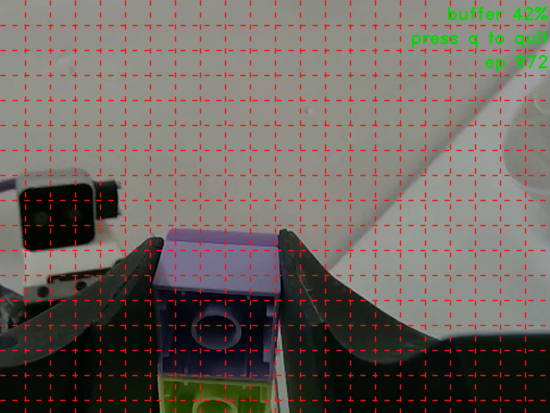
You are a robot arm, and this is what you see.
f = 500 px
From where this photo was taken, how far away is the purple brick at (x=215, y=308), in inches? 5.1
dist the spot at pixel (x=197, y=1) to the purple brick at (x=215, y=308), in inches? 20.3
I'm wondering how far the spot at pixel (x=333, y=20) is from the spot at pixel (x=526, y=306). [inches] 14.7
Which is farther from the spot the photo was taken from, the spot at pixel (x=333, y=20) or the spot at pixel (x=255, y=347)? spot at pixel (x=333, y=20)
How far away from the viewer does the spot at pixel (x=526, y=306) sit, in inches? 15.6
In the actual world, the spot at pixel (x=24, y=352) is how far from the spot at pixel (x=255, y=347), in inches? 3.3
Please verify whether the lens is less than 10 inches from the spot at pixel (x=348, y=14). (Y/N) N
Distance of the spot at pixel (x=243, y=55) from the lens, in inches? 23.5
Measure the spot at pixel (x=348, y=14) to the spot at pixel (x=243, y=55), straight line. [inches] 5.3
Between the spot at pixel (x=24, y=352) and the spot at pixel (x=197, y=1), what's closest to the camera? spot at pixel (x=24, y=352)
